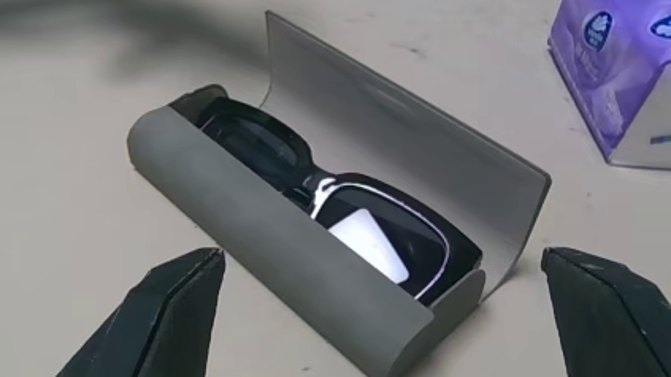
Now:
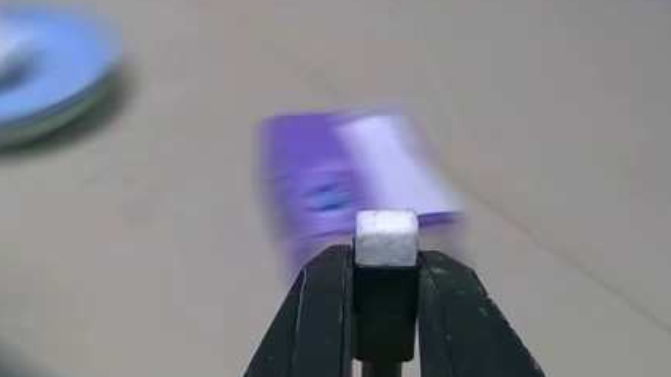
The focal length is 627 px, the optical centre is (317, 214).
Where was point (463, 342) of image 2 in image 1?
on the gripper
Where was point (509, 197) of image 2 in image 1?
out of view
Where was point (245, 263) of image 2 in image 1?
[536, 115]
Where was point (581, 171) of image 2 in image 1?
out of view
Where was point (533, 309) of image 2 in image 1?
out of view
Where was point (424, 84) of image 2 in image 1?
out of view
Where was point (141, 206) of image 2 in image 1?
[417, 45]
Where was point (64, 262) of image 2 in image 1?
hidden
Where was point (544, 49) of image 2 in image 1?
out of view
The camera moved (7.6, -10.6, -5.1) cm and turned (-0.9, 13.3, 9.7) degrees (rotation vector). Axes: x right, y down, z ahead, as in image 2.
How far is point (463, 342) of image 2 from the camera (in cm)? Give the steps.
Match in image 1: it moves with the camera, so can't triangulate
Depth by eye ~ 9.3 cm
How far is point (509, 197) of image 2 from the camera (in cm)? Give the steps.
Match in image 1: out of view, so can't triangulate
Depth by eye ~ 50.8 cm
